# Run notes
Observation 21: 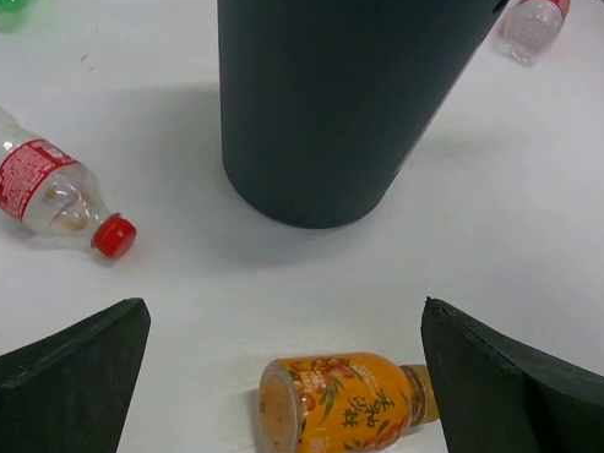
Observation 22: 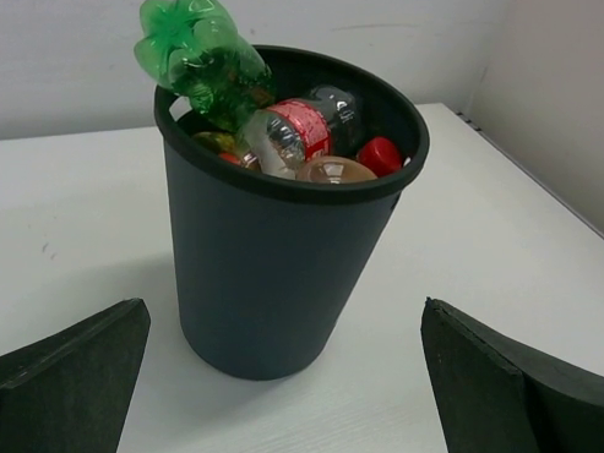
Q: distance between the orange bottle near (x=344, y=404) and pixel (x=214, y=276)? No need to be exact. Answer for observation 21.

Around 6 inches

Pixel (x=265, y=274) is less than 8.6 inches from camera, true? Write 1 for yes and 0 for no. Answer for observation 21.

0

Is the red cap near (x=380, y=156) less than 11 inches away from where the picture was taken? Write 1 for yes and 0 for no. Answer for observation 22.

0

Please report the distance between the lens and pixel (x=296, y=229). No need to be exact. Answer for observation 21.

Around 16 inches

